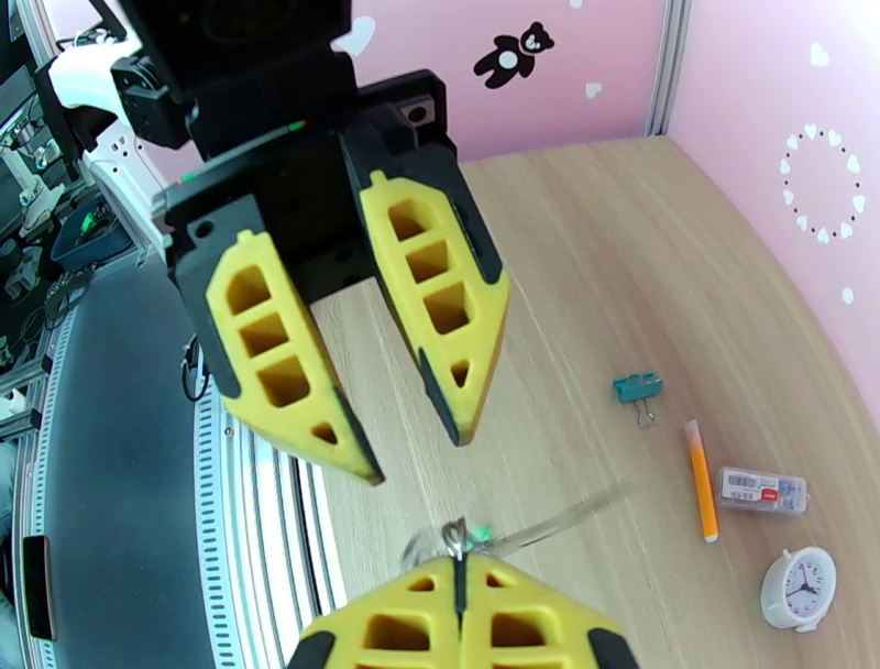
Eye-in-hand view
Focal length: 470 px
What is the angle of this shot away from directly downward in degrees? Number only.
35
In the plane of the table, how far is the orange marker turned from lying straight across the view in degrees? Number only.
90
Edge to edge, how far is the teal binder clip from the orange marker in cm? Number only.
3.4
